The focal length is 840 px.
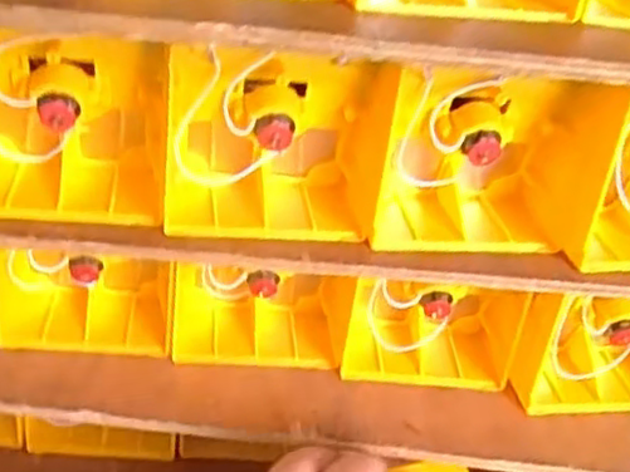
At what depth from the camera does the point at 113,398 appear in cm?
37.6

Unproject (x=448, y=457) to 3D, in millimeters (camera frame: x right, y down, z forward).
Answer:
(59, 99, 375)

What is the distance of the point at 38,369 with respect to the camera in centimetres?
38.6

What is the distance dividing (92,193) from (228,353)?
115 mm

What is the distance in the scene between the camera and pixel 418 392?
1.326ft

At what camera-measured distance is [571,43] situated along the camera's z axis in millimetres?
294

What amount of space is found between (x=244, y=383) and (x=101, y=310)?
8.3cm

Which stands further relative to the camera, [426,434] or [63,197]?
[426,434]

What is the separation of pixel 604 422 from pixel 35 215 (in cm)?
27.9

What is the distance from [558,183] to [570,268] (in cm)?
3.6

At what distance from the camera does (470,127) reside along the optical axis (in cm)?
32.6

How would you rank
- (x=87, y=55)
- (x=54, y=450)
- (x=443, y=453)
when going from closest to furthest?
1. (x=87, y=55)
2. (x=443, y=453)
3. (x=54, y=450)

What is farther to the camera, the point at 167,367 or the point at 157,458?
the point at 157,458

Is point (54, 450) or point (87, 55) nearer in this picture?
point (87, 55)

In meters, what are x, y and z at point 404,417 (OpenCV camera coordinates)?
(0.041, 0.084, 0.388)

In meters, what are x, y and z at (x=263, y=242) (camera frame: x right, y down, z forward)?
(-0.020, 0.003, 0.326)

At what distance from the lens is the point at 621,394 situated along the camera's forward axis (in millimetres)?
422

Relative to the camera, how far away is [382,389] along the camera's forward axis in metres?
0.402

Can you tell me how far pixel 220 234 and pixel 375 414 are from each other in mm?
121

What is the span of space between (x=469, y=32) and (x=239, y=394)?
0.197m

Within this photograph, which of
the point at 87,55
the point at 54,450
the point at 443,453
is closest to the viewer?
the point at 87,55

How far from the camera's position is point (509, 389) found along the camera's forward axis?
414 millimetres

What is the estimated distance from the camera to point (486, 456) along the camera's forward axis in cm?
38.1
